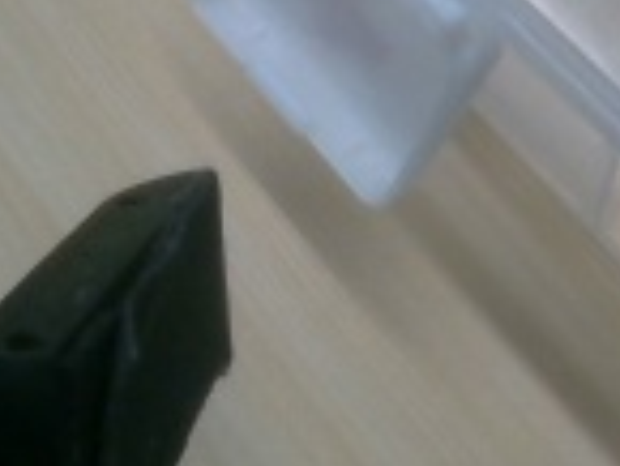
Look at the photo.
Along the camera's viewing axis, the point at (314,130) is 20 cm out.
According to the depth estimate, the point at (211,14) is 21 cm from the camera.
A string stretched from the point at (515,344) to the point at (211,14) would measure 11 cm.
